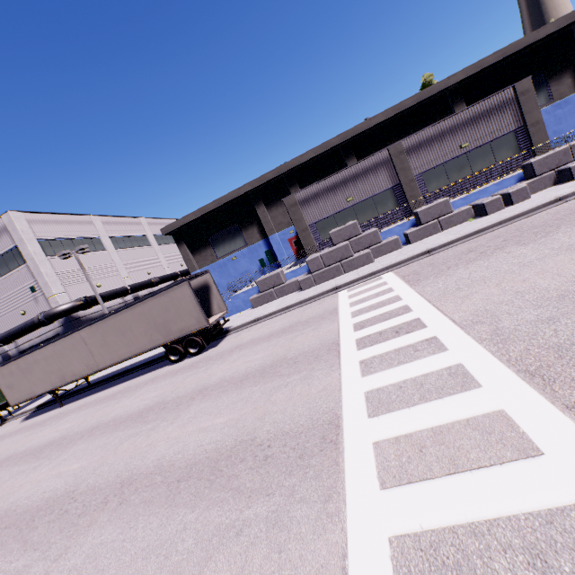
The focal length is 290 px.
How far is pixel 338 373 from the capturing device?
22.8 ft

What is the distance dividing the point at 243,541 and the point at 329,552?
4.13 feet

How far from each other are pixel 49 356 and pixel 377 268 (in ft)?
64.8

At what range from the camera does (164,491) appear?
17.9ft

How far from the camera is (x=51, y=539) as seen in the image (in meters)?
5.56

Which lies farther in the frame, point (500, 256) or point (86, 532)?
point (500, 256)

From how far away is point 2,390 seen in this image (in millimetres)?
18281

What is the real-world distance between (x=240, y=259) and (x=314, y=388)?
2635 cm

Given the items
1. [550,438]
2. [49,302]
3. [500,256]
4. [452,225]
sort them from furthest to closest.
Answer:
[49,302] > [452,225] > [500,256] > [550,438]

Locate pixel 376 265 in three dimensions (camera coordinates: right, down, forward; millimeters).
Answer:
(5135, -1264, 16516)

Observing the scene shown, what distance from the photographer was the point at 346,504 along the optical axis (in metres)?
3.63

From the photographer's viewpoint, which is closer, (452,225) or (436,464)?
(436,464)

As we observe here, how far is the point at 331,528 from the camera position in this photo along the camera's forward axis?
342 cm

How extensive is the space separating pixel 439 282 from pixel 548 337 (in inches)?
205

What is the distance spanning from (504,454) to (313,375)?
445 cm

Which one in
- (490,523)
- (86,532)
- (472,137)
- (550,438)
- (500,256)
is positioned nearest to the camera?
(490,523)

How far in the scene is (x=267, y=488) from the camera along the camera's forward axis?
4.45 m

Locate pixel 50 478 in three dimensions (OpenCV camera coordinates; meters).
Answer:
(-6.88, 5.55, 8.35)

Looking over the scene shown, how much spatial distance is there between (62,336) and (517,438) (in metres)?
20.6

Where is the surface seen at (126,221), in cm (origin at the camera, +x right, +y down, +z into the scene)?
(-2030, -831, 3619)

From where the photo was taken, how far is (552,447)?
3.22 metres

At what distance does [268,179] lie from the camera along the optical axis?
28.7 meters
